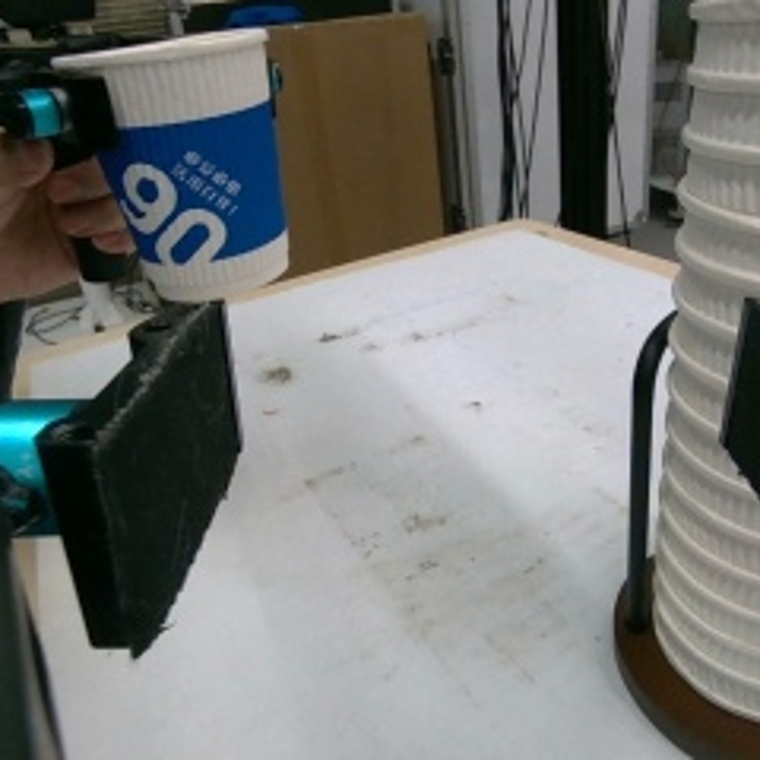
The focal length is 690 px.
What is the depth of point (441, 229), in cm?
224.7
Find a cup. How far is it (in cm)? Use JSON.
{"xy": [191, 163], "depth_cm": 23.8}
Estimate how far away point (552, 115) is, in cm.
172.9
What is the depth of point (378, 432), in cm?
42.3
